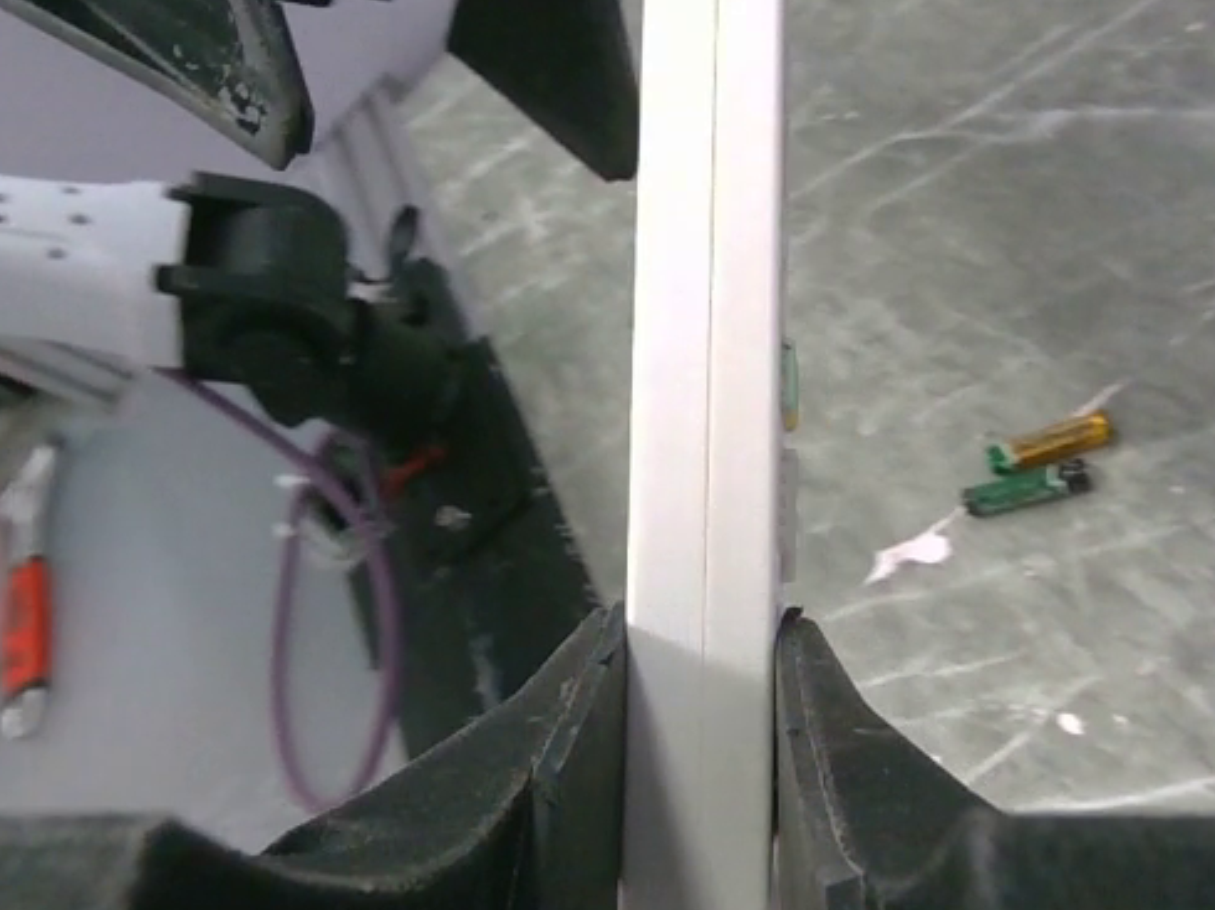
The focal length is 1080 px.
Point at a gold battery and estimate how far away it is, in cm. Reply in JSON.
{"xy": [1072, 435], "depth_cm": 36.0}
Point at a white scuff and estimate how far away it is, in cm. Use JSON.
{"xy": [926, 546], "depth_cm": 38.4}
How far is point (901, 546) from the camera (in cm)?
38.9
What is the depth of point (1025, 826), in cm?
3.4
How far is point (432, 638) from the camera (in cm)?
50.1
